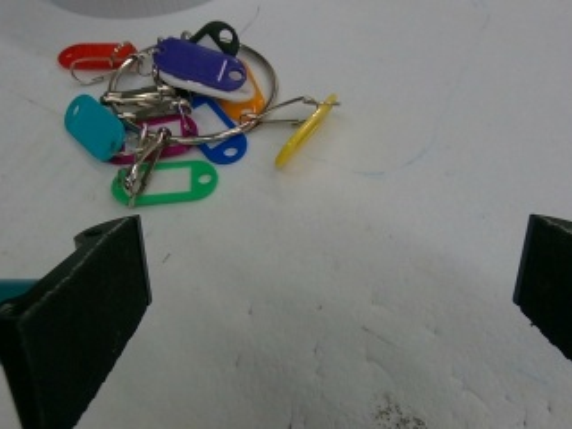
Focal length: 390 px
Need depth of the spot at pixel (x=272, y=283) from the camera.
Roughly 154 mm.
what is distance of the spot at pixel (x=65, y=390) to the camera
Roughly 61 mm.
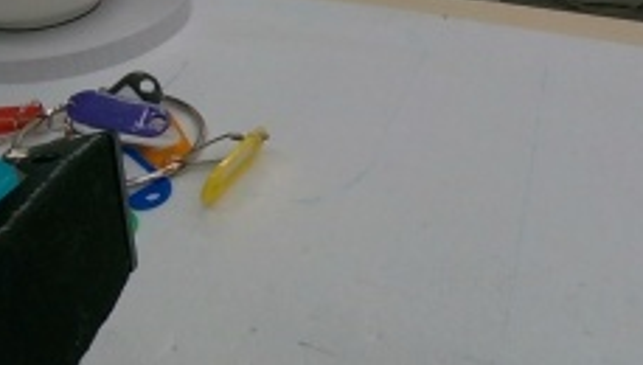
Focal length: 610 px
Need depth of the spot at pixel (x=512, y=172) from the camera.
Roughly 274 mm.
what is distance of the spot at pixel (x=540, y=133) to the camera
Roughly 295 mm.
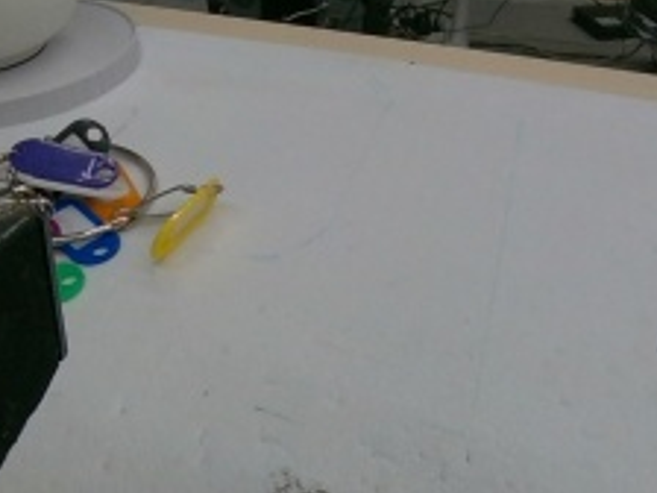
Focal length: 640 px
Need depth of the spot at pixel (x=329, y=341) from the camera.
Roughly 226 mm.
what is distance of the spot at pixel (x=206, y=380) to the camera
Roughly 212 mm.
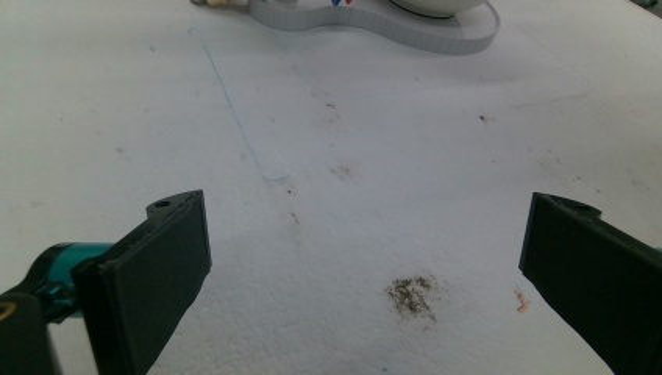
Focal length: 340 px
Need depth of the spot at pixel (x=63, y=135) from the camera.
Roughly 166 mm.
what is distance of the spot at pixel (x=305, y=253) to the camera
Roughly 154 mm.
